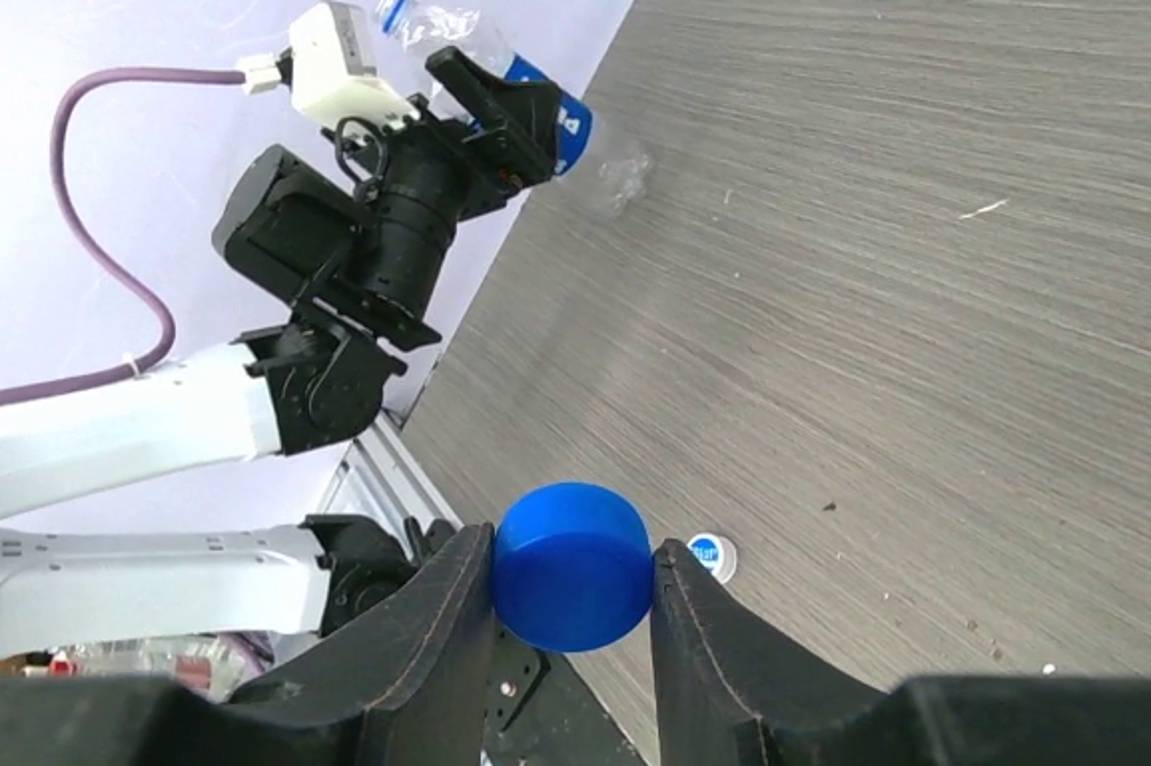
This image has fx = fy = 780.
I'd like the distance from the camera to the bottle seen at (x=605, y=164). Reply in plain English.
The bottle seen at (x=605, y=164) lies at roughly 0.664 meters from the camera.

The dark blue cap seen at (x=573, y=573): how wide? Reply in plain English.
The real width of the dark blue cap seen at (x=573, y=573) is roughly 0.027 meters.

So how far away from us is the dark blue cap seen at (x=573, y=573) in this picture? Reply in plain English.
The image puts the dark blue cap seen at (x=573, y=573) at a depth of 0.132 meters.

